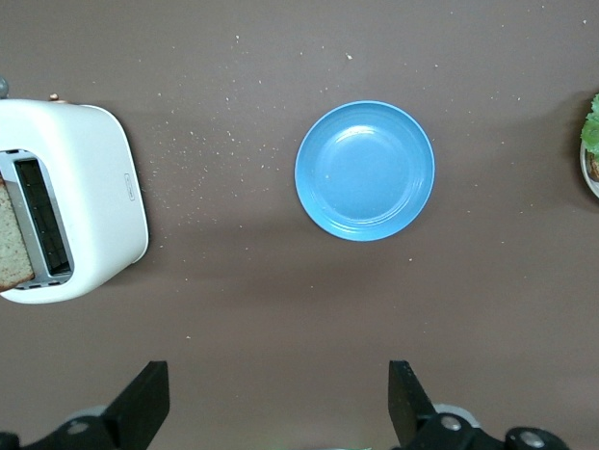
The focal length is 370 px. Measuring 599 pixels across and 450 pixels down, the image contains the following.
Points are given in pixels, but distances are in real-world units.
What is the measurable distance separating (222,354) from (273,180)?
30.0 centimetres

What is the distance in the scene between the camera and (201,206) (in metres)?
0.561

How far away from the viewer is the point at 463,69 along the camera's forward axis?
518mm

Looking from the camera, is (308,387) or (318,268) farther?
(308,387)

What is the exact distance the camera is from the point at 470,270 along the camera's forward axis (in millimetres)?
586

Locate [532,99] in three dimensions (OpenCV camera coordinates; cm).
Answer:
(33.3, -17.9, 52.7)

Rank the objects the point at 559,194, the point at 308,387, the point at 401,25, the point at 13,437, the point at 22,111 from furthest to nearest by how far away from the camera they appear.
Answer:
the point at 308,387
the point at 559,194
the point at 401,25
the point at 22,111
the point at 13,437

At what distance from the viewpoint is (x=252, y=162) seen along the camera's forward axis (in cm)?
54.6

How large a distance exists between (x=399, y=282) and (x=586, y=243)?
0.987 ft

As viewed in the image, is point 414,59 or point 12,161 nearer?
point 12,161

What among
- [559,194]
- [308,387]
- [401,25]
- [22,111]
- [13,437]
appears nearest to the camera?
[13,437]

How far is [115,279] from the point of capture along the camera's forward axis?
58.6 centimetres

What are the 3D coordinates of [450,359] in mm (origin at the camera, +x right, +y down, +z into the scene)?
(254, 228, 621)

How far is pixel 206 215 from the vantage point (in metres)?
0.564

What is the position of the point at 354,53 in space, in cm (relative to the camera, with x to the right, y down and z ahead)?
(7.6, -23.6, 51.3)

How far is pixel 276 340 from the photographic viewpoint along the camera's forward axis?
612 millimetres

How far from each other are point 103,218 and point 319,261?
1.000 ft

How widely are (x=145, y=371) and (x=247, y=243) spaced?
43.7cm

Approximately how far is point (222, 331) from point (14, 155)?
37.2 cm

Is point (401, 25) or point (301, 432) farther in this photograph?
point (301, 432)

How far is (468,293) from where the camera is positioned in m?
0.594

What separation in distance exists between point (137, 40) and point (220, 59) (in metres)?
0.114

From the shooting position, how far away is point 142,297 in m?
0.594
